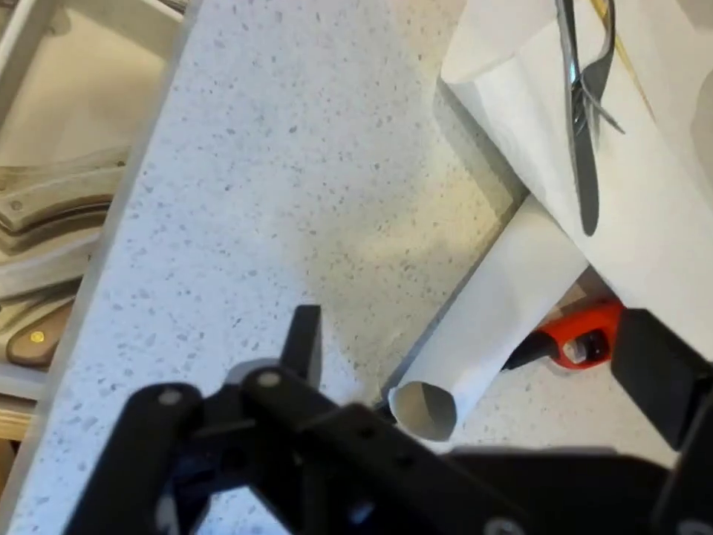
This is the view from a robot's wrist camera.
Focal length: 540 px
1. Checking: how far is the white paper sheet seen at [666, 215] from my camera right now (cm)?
About 37.7cm from the camera.
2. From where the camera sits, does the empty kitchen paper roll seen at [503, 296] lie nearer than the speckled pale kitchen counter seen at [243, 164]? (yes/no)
No
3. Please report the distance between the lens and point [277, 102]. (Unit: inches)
10.1in, roughly.
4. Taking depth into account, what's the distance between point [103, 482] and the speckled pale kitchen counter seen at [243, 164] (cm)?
About 17.7cm.
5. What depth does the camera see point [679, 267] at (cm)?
37.5cm, roughly.
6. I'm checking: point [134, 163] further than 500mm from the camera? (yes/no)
No
